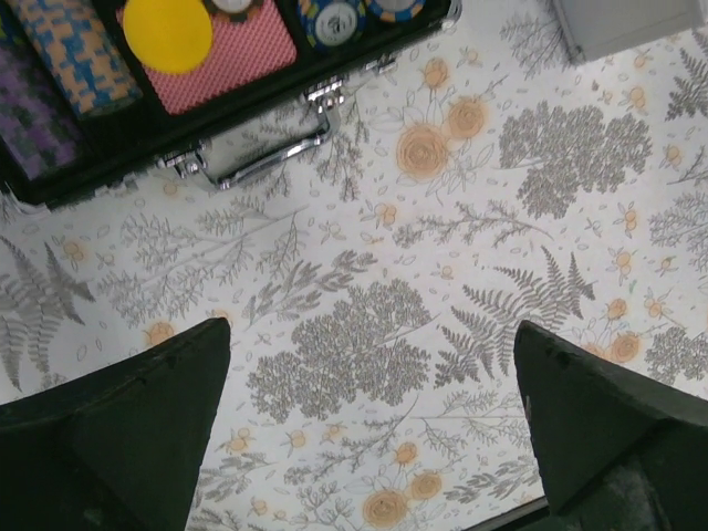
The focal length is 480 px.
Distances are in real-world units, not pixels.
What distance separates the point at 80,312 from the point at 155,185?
0.106 metres

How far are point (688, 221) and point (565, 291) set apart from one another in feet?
0.408

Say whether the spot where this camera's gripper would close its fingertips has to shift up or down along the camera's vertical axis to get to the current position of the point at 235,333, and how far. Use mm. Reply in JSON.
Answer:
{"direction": "down", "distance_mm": 31}

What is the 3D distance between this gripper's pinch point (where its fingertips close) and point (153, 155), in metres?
0.206

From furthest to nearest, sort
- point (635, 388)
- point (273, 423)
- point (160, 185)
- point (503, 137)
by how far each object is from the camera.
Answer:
point (273, 423)
point (503, 137)
point (160, 185)
point (635, 388)

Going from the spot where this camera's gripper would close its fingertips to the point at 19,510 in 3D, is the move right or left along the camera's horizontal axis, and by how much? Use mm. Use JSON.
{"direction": "left", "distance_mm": 50}

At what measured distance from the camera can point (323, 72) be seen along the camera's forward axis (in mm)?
292

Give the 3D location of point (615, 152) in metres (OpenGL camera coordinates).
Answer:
(0.209, 0.091, -0.370)

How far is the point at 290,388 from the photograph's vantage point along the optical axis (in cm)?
37.5

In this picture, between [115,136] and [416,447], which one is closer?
[115,136]

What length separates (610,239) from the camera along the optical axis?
0.386 m

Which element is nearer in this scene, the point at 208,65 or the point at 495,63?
the point at 208,65

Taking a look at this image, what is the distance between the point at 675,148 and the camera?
37.6 cm

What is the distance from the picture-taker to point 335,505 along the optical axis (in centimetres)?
40.4

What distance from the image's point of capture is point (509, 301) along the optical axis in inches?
15.17

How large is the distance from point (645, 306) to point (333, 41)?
1.113ft

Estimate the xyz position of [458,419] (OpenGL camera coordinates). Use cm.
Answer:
(9.0, -13.3, -40.3)

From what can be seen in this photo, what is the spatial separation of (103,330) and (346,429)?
7.86 inches

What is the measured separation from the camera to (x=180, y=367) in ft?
0.373

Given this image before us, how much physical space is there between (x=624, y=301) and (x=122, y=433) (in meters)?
0.418

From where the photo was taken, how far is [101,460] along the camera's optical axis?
0.269 feet

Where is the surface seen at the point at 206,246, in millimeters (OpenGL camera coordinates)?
(-105, 14, -343)

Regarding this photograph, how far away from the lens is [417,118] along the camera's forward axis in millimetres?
344

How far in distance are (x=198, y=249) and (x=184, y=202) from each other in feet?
0.111

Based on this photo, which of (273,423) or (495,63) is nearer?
(495,63)

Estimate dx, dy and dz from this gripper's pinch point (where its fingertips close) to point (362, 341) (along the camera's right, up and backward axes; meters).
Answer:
(0.002, -0.039, -0.226)

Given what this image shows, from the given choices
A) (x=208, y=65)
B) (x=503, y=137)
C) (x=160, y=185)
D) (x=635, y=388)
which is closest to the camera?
(x=635, y=388)
